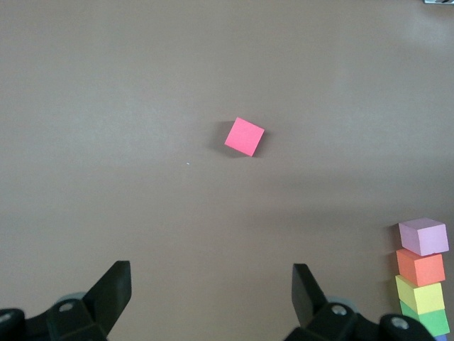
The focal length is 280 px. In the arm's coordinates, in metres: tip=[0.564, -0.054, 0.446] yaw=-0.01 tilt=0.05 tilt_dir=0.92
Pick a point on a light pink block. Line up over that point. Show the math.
Light pink block: pixel (245, 135)
Spot straight below the gripper: (219, 191)
Error right in the image ~ 0.054 m
Error up in the image ~ 0.118 m
Image right, in the arm's axes = (cos(yaw), sin(yaw)) = (cos(-0.01), sin(-0.01)) = (1.000, -0.010)
Image up, in the arm's axes = (-sin(yaw), cos(yaw)) = (0.010, 1.000)
Move = error right * image right + error up * image up = 0.054 * (1.000, -0.010) + 0.118 * (0.010, 1.000) = (0.055, 0.117) m
Goal = tip + move = (0.564, -0.054) + (0.055, 0.117) = (0.619, 0.063) m
Length of the move = sqrt(0.055**2 + 0.117**2) = 0.129 m
Already lined up (within 0.02 m)? 0.129 >= 0.02, so no
